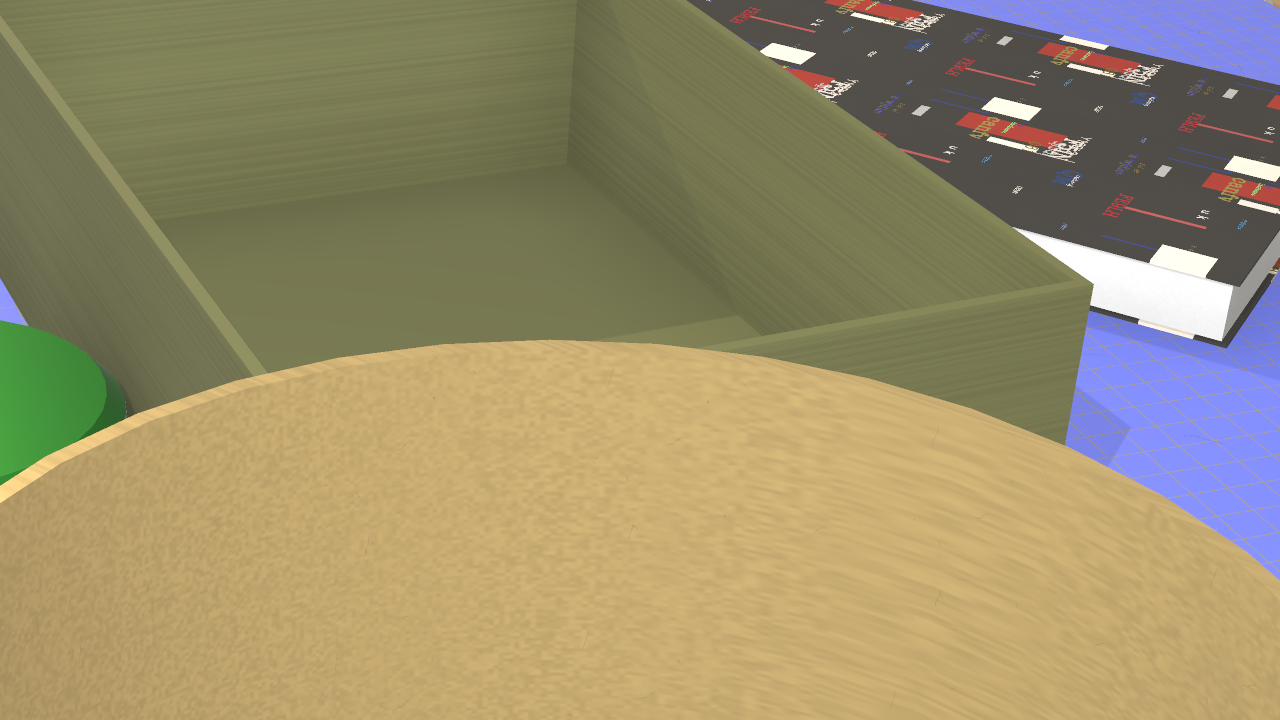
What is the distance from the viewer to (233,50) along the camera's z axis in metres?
0.660

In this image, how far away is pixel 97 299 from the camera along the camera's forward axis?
54.5 centimetres

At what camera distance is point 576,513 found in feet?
1.295

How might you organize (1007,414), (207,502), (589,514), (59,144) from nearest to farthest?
(207,502), (589,514), (1007,414), (59,144)

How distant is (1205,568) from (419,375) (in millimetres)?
125

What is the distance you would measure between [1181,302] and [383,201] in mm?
231

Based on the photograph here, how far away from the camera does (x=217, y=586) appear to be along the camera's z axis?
373mm

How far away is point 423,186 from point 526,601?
1.055 feet

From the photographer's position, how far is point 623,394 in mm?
385

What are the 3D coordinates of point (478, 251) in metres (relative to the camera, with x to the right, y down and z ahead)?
(-0.046, -0.031, 0.669)

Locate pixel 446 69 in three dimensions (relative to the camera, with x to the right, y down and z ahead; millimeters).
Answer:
(-57, -85, 694)

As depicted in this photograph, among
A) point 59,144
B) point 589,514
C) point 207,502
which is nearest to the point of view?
point 207,502

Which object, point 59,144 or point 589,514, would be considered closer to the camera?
point 589,514

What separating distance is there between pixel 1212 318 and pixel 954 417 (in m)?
0.306

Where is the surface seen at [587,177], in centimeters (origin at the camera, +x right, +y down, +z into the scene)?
(-1.6, -5.5, 71.7)

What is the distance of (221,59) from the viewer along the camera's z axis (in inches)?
25.96

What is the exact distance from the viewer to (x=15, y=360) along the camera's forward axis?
52.9 centimetres

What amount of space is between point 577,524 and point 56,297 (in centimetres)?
23.4

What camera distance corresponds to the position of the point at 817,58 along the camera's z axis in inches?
30.62

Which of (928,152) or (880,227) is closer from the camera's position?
(880,227)

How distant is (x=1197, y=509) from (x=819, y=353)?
14.4cm

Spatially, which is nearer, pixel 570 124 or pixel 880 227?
pixel 880 227

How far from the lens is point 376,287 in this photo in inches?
25.39
